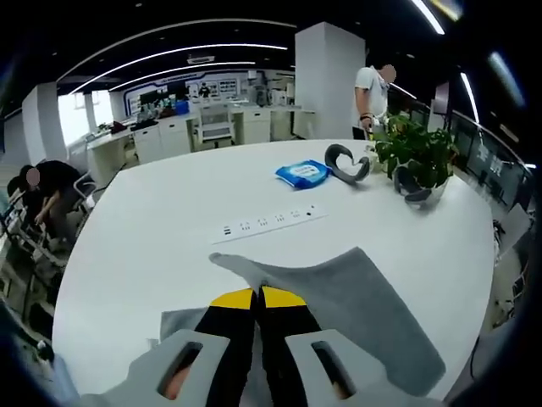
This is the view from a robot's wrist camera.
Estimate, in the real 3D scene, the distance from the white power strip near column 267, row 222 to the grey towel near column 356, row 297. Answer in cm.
24.9 cm
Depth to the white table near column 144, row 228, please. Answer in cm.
38.1 cm
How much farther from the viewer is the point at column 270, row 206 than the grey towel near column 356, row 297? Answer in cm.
21.6 cm
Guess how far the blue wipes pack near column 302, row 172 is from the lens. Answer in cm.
56.6 cm
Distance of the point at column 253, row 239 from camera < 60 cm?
yes
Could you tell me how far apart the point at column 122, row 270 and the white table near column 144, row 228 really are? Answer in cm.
13.5 cm
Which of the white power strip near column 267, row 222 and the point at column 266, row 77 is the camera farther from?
the point at column 266, row 77
